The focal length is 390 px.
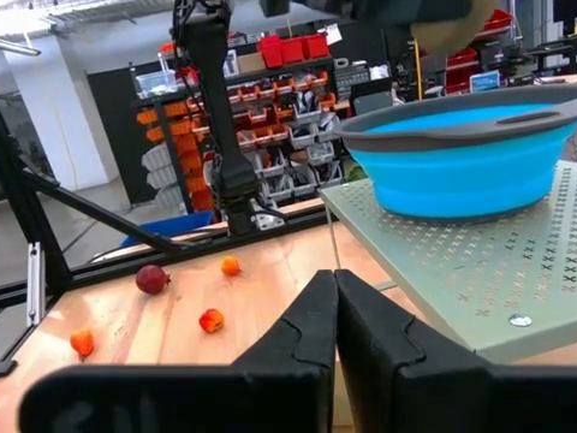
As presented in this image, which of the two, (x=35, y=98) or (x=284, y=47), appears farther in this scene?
(x=35, y=98)

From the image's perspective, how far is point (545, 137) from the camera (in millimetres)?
241

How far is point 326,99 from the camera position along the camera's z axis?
2389mm

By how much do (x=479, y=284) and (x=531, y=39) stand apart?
592.8 cm

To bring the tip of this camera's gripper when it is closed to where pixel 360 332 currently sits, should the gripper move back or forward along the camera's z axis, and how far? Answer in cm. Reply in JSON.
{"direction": "back", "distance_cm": 3.3}

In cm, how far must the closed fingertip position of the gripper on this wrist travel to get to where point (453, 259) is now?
16.7

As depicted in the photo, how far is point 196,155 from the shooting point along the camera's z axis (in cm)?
272.3

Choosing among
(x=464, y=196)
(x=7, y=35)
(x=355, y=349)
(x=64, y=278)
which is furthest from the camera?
(x=7, y=35)

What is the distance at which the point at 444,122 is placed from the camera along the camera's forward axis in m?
0.403

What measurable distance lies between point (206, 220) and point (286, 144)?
2.353ft

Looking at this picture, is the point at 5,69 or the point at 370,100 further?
the point at 5,69

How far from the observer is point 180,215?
2907 mm

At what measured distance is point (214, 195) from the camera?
0.770 m

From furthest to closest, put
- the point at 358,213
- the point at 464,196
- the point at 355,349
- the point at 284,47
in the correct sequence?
the point at 284,47, the point at 358,213, the point at 464,196, the point at 355,349

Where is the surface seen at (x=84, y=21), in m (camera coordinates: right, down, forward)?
(-2.520, -2.415, 4.831)

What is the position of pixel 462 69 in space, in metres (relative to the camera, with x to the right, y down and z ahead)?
(2.078, -1.762, 4.622)

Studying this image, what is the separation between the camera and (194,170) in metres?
2.760

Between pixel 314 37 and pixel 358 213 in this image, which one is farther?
pixel 314 37

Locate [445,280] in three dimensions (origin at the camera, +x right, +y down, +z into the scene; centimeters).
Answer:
(9.2, 3.8, 22.7)

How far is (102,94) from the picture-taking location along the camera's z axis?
162.89 inches

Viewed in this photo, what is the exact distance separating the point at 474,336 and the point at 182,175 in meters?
2.723

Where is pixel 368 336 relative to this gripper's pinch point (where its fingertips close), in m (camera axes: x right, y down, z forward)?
(0.002, 0.002, -0.039)

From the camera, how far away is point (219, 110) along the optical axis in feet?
2.220

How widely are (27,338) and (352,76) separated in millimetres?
3940

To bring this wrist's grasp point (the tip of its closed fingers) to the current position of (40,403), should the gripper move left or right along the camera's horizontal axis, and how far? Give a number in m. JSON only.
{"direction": "left", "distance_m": 0.035}

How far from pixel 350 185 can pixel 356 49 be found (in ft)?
15.092

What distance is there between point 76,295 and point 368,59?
4.576 m
